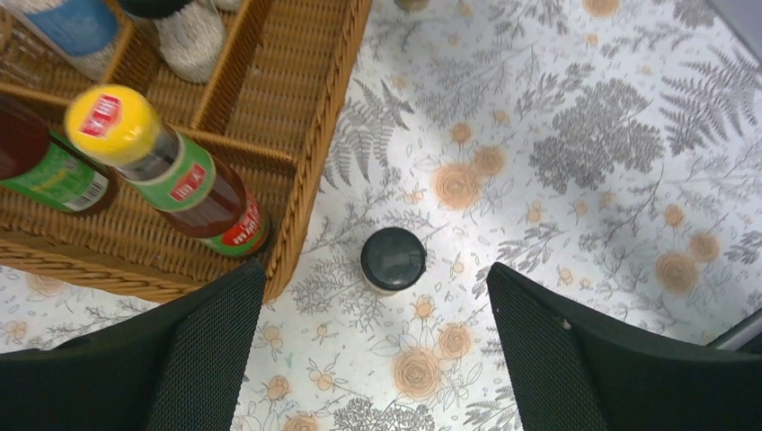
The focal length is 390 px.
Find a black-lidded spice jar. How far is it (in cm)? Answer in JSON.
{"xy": [393, 256], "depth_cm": 24.2}
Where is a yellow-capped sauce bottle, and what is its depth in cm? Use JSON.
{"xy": [186, 183], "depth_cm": 19.8}
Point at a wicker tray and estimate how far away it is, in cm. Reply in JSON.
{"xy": [258, 116], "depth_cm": 37.0}
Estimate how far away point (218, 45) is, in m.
0.346
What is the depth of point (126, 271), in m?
0.279
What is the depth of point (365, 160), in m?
0.370
